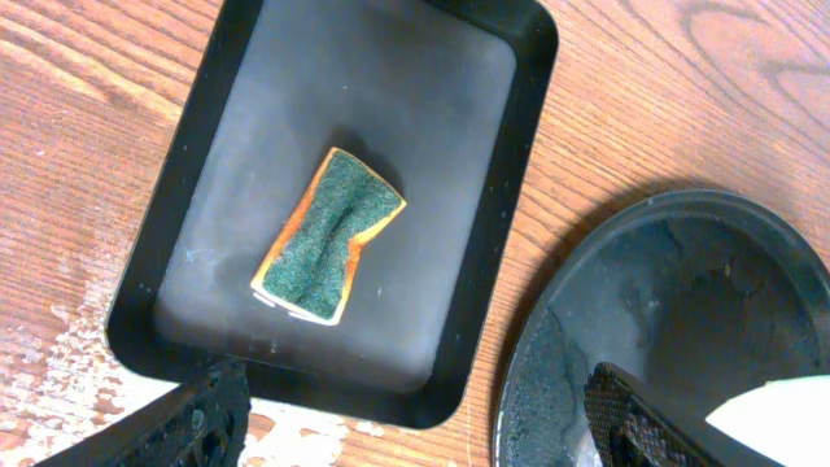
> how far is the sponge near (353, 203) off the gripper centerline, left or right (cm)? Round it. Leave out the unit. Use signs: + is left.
4
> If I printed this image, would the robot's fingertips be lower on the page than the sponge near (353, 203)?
yes
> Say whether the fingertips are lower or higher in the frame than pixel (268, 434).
higher
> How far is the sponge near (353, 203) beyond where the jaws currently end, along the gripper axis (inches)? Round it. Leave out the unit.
6
